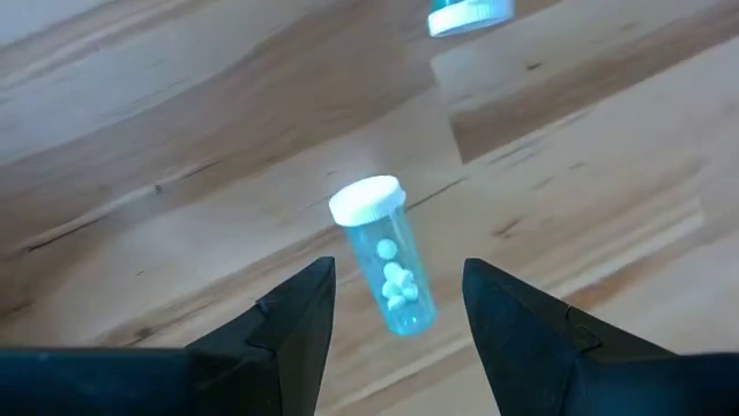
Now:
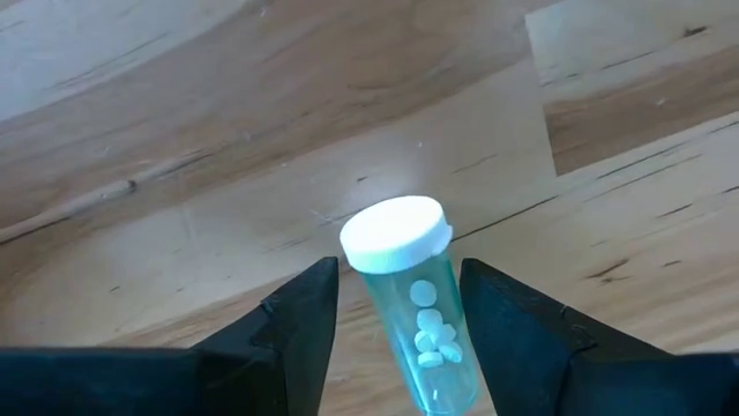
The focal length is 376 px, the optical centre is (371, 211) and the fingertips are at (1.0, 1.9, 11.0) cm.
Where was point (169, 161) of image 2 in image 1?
[187, 168]
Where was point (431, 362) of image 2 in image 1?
[397, 305]
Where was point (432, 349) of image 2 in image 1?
[397, 293]
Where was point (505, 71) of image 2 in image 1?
[421, 94]
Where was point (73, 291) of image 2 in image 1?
[105, 278]
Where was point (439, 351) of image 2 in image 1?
[402, 294]
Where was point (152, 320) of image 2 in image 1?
[171, 297]
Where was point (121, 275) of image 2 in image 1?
[146, 261]
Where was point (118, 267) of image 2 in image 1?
[143, 255]
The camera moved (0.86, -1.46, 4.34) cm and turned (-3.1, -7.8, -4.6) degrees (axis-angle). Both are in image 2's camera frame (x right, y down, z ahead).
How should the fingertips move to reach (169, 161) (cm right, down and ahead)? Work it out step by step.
Same point in image 1: (187, 168)
Lens distortion: small
With the camera's turn undone = (187, 168) rotated by (3.1, 7.8, 4.6) degrees = (250, 138)
Parallax in x = 250 - 169 = 81 px
Pixels from centre = 250 - 371 = -121 px
Depth = (focal length * move right - pixels from centre * move ahead) / parallax = (376 * 0.86 - (-121) * 4.34) / 81 = (323.36 - (-525.14)) / 81 = 848.5 / 81 = 10.5 cm
Right of the camera = (x - centre x) * depth / focal length = (169 - 371) * 10.5 / 376 = -5.6 cm
Down from the camera = (y - centre y) * depth / focal length = (161 - 211) * 10.5 / 376 = -1.4 cm
Offset = (right, down, depth) - fingertips = (-5.6, -1.4, 10.5) - (1.0, 1.9, 11.0) = (-6.6, -3.3, -0.5) cm
Between the fingers? no
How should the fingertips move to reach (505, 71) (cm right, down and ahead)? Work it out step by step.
Same point in image 1: (421, 94)
Lens distortion: small
With the camera's turn undone = (421, 94) rotated by (3.1, 7.8, 4.6) degrees = (486, 74)
Parallax in x = 486 - 505 = -19 px
Pixels from centre = 486 - 371 = 115 px
Depth = (focal length * move right - pixels from centre * move ahead) / parallax = (376 * 0.86 - 115 * 4.34) / (-19) = (323.36 - 499.1) / (-19) = -175.74 / (-19) = 9.2 cm
Right of the camera = (x - centre x) * depth / focal length = (505 - 371) * 9.2 / 376 = 3.3 cm
Down from the camera = (y - centre y) * depth / focal length = (71 - 211) * 9.2 / 376 = -3.4 cm
Offset = (right, down, depth) - fingertips = (3.3, -3.4, 9.2) - (1.0, 1.9, 11.0) = (2.3, -5.3, -1.8) cm
Between the fingers? no
